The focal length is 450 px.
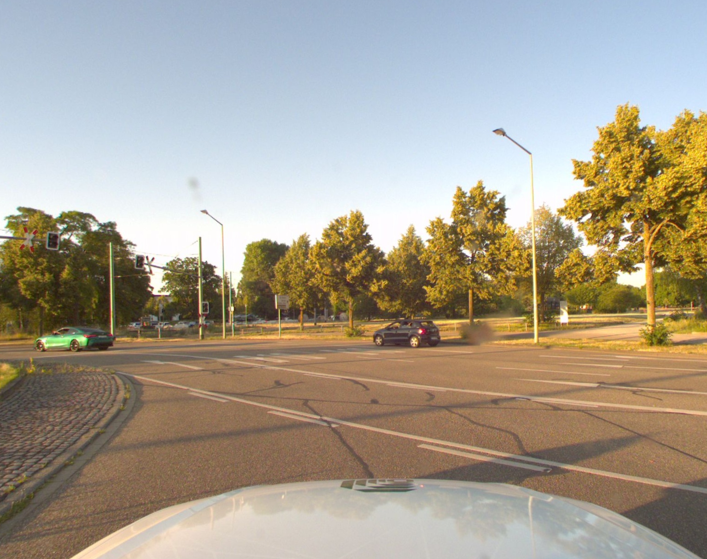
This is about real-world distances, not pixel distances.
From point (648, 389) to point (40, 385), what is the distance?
517 inches

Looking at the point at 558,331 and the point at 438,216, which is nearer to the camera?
the point at 438,216

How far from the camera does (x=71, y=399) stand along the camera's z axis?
8258mm

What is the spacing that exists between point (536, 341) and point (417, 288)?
53.5 ft

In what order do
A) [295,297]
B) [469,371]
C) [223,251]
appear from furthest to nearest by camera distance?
[295,297]
[223,251]
[469,371]

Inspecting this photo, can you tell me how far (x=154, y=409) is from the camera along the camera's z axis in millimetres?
7441

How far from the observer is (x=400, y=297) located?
3854 cm

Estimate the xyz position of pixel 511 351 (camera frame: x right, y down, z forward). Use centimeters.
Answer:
(668, 303, 1847)

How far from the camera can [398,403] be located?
758 centimetres

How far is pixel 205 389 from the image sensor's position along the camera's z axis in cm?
972

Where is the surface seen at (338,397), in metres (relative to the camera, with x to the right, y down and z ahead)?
(-0.27, 2.21, 8.33)

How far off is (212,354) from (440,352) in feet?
34.0

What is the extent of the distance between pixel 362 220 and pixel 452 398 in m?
26.6

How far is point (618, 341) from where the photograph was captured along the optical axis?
20.8 meters

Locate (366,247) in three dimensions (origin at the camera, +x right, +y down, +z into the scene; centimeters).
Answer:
(106, -236, 3433)

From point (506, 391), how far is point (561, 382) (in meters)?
1.90

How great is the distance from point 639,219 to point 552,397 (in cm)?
1512

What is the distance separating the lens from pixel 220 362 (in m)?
15.9

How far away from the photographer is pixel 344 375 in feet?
38.0

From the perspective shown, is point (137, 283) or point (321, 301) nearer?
point (321, 301)

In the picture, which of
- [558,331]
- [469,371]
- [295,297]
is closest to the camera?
[469,371]

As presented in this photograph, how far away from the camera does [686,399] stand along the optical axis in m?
7.48

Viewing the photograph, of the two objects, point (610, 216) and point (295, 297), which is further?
point (295, 297)
